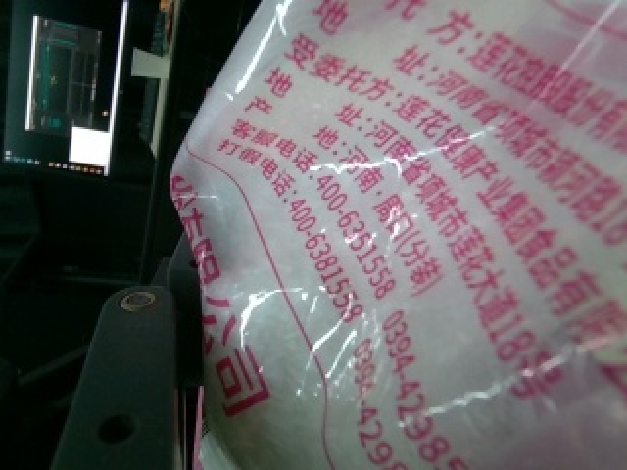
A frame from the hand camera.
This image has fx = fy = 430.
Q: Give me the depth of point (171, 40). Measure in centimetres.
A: 125.4
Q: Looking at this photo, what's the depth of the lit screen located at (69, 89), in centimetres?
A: 161.6
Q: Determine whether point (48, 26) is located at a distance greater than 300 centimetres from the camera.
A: no
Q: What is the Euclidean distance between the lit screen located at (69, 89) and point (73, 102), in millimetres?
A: 54
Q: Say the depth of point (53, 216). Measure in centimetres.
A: 190.0
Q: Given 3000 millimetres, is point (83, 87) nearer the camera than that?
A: yes
